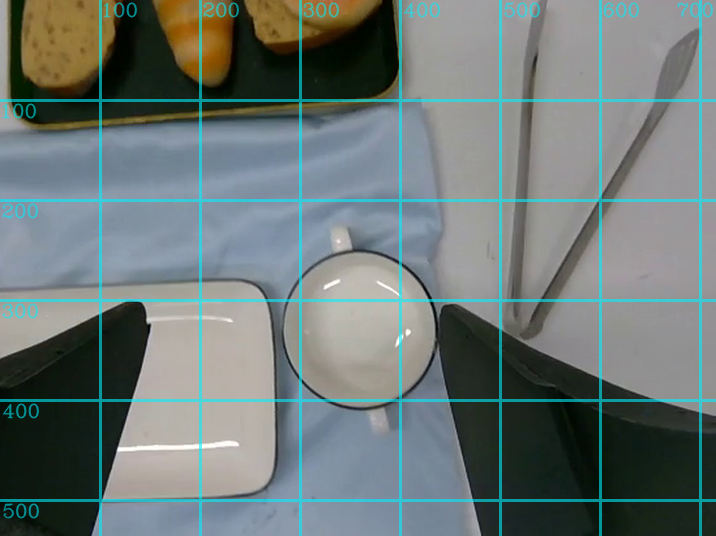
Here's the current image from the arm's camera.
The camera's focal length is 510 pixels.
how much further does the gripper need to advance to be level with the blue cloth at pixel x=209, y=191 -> 21.2 centimetres
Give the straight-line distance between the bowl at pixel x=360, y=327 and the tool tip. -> 23.4 centimetres
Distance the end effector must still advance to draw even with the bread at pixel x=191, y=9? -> 31.1 centimetres
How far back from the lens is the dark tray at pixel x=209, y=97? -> 41.4 centimetres
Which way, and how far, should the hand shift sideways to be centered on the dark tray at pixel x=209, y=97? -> left by 7.8 centimetres
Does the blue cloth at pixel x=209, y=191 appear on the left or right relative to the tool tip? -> left
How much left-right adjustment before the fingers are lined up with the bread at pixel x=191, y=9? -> left by 8.8 centimetres
